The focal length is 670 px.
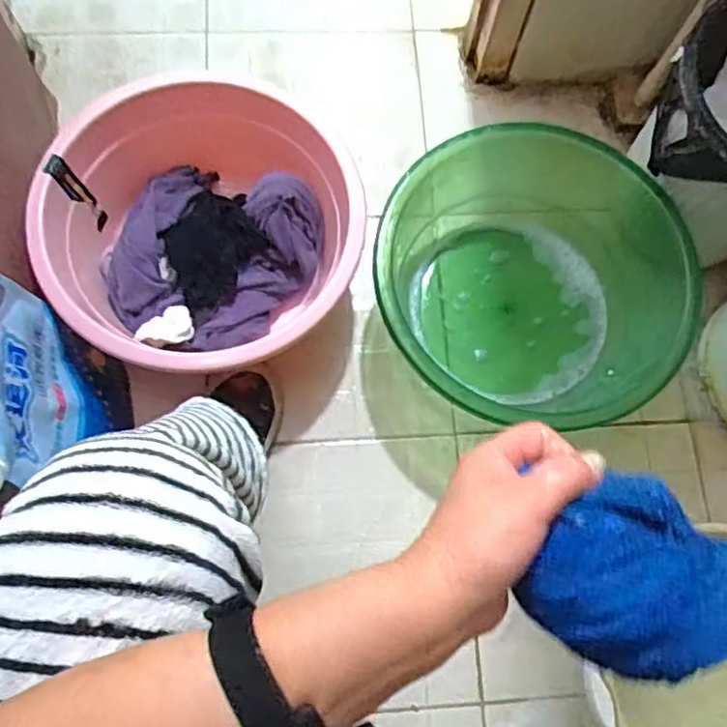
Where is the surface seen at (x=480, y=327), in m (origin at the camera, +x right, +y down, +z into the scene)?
(0.150, -0.046, 0.855)

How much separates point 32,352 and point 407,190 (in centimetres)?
42.3

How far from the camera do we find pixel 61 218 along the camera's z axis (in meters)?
0.719

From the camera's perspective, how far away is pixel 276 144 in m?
0.793

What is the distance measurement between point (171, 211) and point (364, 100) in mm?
324

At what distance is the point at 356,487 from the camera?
794 millimetres

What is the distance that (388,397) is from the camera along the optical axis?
826 millimetres

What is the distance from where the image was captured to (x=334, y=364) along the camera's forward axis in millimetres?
846

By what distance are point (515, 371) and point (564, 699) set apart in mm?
382

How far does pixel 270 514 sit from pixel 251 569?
392mm

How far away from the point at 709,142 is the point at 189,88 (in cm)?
54.8

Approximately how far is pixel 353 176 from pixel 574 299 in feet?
1.108

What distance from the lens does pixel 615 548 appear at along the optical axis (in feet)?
0.998

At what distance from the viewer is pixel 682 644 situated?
0.297 metres

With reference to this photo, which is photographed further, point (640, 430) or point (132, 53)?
point (132, 53)

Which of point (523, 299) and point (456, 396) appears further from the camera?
point (523, 299)

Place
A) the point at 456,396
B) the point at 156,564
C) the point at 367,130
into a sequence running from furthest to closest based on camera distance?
the point at 367,130
the point at 456,396
the point at 156,564

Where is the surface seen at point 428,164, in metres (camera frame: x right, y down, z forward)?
(0.074, -0.226, 0.763)

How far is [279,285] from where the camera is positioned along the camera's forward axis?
0.819 metres

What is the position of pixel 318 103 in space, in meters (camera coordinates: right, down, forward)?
(-0.062, -0.356, 0.921)

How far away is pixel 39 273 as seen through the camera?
66.9cm

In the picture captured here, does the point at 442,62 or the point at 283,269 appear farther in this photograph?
the point at 442,62

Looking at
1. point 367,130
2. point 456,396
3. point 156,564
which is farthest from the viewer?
point 367,130
